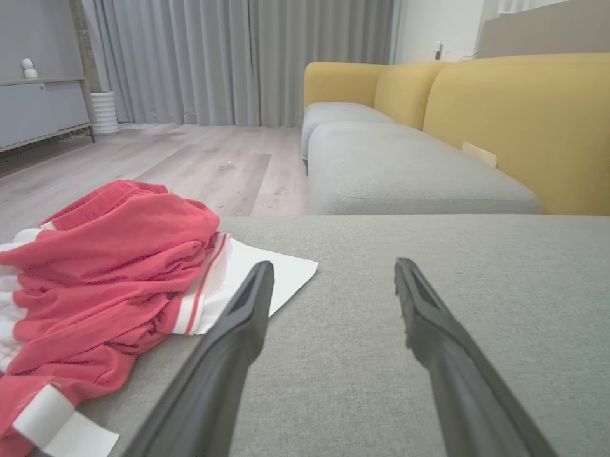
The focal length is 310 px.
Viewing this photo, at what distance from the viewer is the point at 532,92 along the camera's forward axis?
834 mm

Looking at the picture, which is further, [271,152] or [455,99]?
[271,152]

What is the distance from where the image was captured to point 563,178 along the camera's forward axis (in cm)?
70.7

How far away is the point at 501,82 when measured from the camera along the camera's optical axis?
0.989 m

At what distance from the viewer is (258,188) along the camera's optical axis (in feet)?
5.824

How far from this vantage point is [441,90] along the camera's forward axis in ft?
4.727

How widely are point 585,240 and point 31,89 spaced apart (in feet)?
9.365

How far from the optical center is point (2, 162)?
86.61 inches

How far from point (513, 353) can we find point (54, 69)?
3.724m

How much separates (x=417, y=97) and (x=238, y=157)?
1336 millimetres

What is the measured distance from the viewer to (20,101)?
6.517ft

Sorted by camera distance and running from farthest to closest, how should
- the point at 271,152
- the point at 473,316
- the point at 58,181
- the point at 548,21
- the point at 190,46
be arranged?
the point at 190,46 > the point at 271,152 > the point at 58,181 > the point at 548,21 > the point at 473,316

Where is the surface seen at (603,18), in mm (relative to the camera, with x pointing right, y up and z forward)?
(968, 692, 900)

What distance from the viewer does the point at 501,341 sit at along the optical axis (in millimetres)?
246

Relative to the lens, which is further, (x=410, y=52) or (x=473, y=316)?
(x=410, y=52)

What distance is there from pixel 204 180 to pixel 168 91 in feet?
7.853

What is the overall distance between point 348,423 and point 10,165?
2.803 metres

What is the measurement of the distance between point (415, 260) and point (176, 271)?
0.252 meters

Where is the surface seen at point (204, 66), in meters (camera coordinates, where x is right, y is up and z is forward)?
(-1.091, 1.777, 3.550)

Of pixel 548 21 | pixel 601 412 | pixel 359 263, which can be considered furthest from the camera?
pixel 548 21

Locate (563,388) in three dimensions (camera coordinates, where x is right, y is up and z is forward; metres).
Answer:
(0.196, -0.122, 0.207)

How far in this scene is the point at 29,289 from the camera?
0.797 ft

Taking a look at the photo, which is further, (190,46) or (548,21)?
(190,46)
